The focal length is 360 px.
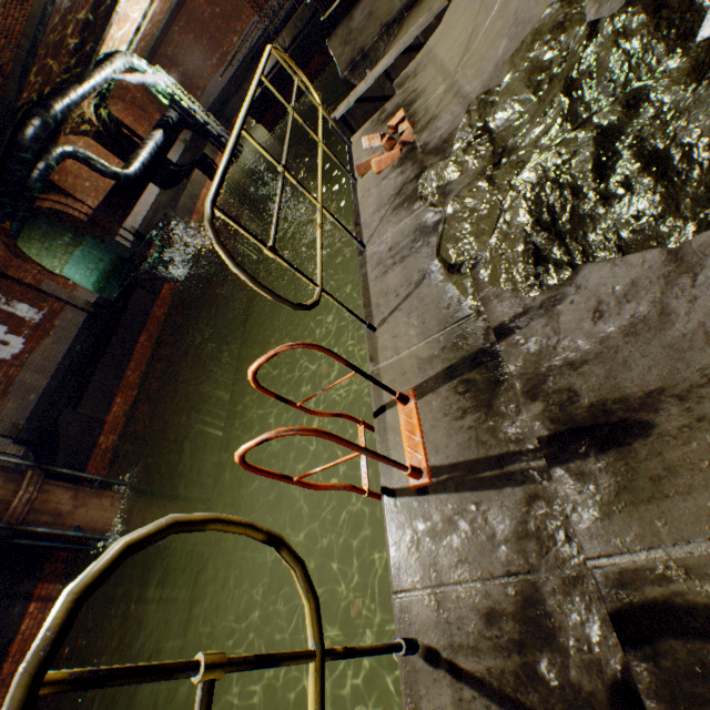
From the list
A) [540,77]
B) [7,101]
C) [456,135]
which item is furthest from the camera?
[7,101]

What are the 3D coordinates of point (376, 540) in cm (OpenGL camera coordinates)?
(48, -412, -787)

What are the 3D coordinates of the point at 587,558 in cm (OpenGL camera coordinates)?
(74, -65, -113)

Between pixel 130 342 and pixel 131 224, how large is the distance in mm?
8196

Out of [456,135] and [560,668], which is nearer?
[560,668]

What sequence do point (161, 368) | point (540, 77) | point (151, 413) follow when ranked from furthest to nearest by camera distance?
point (161, 368) → point (151, 413) → point (540, 77)

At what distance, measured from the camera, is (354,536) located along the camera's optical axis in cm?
830

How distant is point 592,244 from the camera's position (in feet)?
4.88

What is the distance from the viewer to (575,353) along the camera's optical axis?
56.1 inches

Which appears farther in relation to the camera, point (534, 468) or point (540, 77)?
point (540, 77)

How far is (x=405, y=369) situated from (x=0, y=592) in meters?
9.89

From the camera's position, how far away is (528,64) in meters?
2.14

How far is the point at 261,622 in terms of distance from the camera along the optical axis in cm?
862

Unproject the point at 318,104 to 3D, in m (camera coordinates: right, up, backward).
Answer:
(-0.43, 2.96, -4.21)

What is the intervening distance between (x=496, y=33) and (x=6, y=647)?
11.9m

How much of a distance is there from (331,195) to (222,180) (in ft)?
54.5

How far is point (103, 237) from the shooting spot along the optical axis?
1545 cm

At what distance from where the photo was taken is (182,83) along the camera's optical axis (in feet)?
78.3

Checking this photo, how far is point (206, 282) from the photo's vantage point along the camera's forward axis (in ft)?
51.1

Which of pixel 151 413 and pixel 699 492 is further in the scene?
pixel 151 413

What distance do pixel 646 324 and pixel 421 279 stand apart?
1.39m

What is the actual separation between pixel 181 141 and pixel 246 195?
20.0 feet

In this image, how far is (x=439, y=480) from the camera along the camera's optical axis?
1.70 metres
